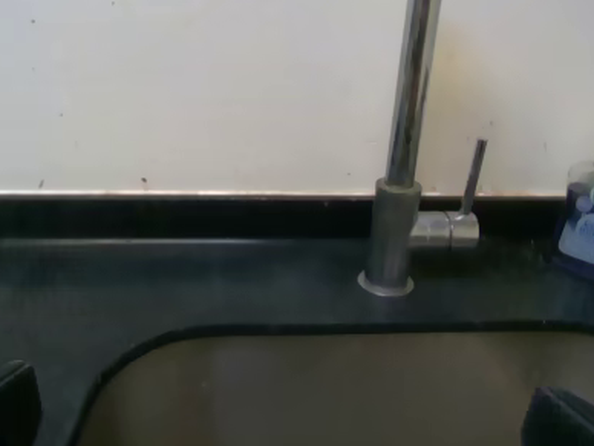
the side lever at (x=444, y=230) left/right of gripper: right
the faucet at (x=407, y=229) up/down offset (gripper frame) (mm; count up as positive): -121
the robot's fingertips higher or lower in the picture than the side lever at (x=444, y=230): lower
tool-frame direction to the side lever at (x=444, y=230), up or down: down
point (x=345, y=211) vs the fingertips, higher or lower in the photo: higher
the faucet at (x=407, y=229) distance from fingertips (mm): 325
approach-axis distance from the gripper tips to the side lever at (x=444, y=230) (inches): 12
